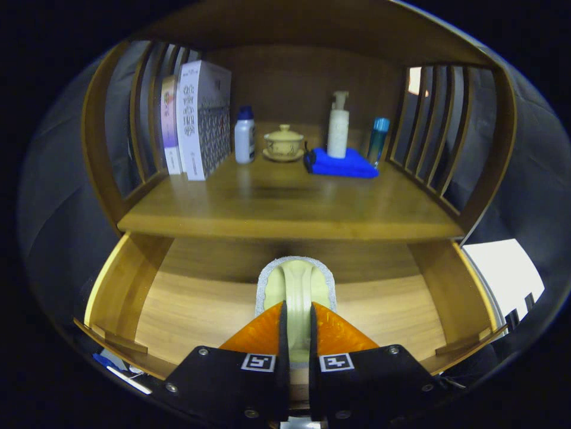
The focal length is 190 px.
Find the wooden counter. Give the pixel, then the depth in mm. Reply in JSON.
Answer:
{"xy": [292, 208], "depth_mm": 258}

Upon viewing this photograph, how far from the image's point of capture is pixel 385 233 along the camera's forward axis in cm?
21.7

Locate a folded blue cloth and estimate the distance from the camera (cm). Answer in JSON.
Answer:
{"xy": [344, 164], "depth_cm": 35.5}

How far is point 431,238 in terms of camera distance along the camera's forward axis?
0.694ft

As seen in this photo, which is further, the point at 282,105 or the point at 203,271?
the point at 282,105

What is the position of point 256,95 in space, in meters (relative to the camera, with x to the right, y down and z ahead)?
(-0.075, -0.332, 0.385)

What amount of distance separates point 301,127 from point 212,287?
0.442m

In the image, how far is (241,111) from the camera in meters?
0.314

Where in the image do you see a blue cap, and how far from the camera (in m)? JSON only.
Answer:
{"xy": [245, 113], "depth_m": 0.317}

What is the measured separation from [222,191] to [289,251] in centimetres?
16.2

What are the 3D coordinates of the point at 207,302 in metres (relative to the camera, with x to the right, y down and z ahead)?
(-0.119, 0.148, 0.247)

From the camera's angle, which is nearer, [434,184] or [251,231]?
[251,231]

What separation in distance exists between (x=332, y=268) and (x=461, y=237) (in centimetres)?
22.9

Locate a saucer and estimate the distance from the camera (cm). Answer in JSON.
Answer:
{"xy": [283, 158], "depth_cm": 38.3}

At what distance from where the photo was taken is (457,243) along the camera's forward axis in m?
0.219

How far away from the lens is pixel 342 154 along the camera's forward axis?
397 millimetres

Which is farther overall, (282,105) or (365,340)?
(282,105)

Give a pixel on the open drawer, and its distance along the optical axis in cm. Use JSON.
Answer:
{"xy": [173, 309], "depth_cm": 22.8}

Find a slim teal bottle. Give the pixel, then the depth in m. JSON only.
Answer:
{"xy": [377, 139], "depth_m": 0.366}

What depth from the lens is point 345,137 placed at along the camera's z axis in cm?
37.9

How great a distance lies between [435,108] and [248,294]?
52.4 centimetres

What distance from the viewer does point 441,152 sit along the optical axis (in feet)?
0.864

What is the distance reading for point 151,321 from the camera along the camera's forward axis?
20.2cm
